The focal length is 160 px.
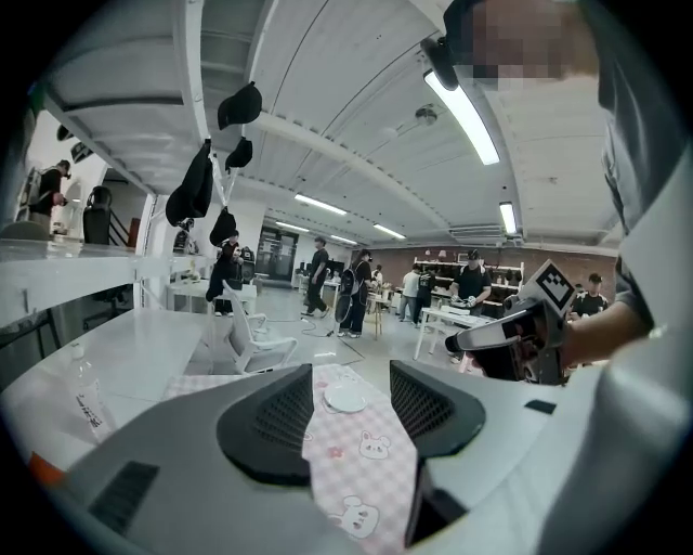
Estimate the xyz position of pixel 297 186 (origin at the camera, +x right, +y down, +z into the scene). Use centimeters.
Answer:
(-120.0, -217.7, 338.3)

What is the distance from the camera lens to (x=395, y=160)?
2123 millimetres

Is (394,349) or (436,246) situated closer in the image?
(394,349)

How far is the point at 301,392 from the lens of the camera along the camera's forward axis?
92 millimetres

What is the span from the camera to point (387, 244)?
5.464 metres

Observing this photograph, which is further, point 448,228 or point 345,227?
point 345,227

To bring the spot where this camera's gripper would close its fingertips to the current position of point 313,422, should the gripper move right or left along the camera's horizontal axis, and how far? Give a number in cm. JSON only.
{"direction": "left", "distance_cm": 10.6}

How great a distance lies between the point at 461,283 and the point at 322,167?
3.065m

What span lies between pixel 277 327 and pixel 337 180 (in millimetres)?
2972

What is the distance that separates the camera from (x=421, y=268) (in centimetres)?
466.8

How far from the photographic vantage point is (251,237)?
13.948 ft

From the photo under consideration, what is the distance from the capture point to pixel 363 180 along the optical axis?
279.5cm

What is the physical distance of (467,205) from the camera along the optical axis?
272.7 centimetres

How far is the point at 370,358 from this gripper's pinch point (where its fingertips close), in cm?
225.9

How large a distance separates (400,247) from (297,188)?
11.691 ft

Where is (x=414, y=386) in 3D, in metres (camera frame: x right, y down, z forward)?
(0.037, 0.061, 0.081)

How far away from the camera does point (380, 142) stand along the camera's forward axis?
1809 millimetres

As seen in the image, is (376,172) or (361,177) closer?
(376,172)

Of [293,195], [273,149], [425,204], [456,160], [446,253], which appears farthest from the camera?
[446,253]

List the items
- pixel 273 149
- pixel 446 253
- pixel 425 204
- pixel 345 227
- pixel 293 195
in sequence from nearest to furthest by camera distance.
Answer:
pixel 273 149 → pixel 425 204 → pixel 293 195 → pixel 446 253 → pixel 345 227

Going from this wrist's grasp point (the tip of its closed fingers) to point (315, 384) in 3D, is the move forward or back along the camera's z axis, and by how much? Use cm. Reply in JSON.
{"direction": "forward", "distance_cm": 42.1}

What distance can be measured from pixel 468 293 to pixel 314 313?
321.7cm

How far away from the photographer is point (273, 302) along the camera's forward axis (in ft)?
13.457

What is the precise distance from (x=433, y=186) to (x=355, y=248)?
11.006ft

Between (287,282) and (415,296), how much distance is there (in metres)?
3.992

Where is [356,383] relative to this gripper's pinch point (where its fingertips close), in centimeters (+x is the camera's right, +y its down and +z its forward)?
(2.2, 34.5, 46.7)

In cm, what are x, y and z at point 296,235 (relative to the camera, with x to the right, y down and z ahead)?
(-171.1, -146.2, 503.6)
